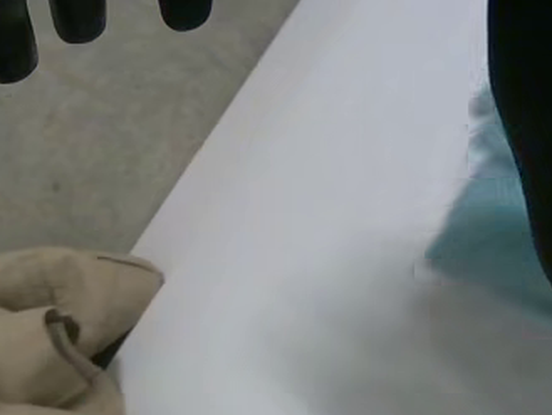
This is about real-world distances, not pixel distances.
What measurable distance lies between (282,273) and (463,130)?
0.395 ft

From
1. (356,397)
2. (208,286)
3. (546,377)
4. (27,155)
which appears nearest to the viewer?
(546,377)

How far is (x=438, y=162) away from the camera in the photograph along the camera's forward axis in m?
0.310

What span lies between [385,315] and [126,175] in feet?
1.481

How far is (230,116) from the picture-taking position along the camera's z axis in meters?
0.658

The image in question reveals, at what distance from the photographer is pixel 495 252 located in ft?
0.806

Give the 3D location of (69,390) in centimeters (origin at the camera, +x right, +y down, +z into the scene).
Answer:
(-13.6, 12.0, 41.4)

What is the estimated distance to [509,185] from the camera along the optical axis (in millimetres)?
263

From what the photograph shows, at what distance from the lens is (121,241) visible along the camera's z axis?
2.220ft

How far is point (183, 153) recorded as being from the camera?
0.690m

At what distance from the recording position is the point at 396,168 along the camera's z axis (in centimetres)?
33.6

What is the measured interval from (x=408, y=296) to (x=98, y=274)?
0.312m

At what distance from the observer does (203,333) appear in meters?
0.399

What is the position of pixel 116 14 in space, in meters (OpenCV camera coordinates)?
(-0.157, -0.189, 0.649)

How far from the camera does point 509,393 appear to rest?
0.204 m

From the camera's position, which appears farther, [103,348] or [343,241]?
[103,348]

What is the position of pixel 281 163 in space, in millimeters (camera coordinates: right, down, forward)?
(2, -30, 468)

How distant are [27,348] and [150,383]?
0.082 metres

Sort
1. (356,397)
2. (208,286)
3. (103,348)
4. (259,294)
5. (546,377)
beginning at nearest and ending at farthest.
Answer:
(546,377) < (356,397) < (259,294) < (208,286) < (103,348)

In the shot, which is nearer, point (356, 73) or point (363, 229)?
point (363, 229)

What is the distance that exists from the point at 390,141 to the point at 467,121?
0.053 metres

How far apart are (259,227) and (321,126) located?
0.079m

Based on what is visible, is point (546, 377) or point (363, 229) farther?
point (363, 229)
